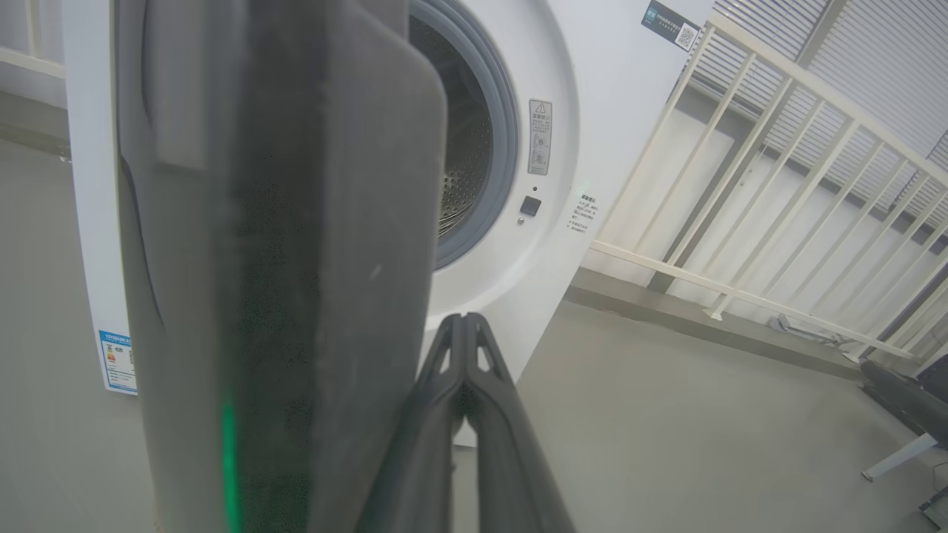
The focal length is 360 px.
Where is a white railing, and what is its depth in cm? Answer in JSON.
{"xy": [854, 265], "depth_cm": 165.8}
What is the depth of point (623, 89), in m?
0.399
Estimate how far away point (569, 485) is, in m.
0.700
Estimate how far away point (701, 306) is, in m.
1.827
